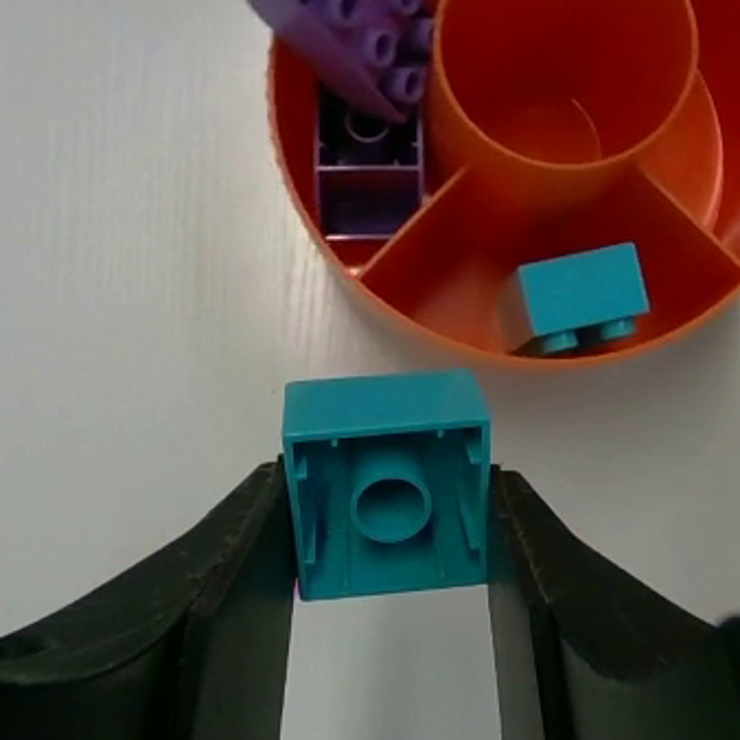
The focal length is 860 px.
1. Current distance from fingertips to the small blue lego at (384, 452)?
~0.4 inches.
